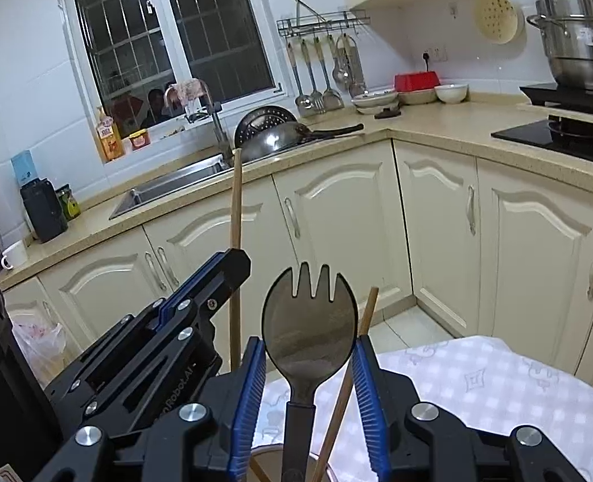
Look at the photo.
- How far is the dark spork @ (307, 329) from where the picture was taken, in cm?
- 12.2 centimetres
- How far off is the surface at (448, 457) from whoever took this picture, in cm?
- 5.9 centimetres
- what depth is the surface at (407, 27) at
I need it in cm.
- 154.2 centimetres
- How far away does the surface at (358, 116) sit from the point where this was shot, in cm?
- 148.0 centimetres
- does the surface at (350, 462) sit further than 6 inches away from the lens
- yes
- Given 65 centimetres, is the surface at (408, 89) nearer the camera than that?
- no
